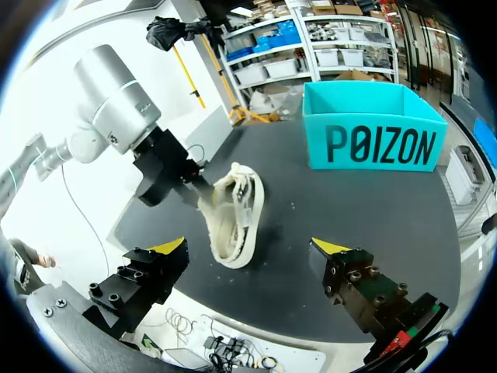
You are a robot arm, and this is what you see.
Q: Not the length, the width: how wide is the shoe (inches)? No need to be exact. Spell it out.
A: Five inches
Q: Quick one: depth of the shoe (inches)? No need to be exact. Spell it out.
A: Thirteen inches
